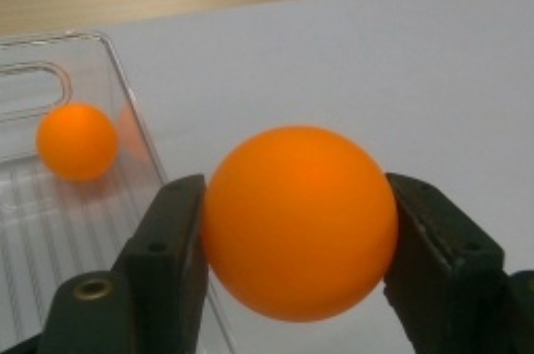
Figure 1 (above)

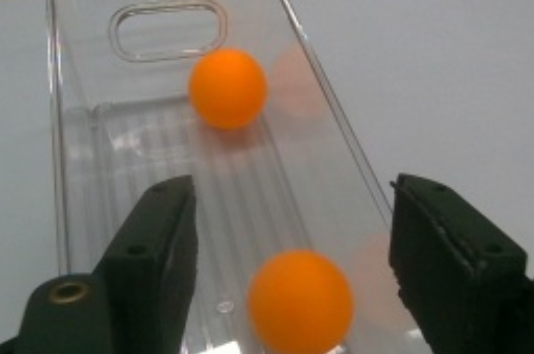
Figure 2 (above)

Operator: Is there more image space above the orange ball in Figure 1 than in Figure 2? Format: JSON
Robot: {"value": "no"}
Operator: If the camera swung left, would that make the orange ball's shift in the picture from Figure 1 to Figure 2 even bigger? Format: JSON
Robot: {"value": "yes"}
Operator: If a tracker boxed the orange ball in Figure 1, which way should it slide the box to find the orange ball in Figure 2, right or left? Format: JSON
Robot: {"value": "right"}
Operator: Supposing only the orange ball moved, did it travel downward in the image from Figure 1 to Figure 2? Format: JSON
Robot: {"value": "yes"}
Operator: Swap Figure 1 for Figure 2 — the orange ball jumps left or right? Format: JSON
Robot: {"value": "right"}
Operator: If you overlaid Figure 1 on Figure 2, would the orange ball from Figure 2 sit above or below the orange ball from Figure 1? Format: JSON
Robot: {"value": "below"}
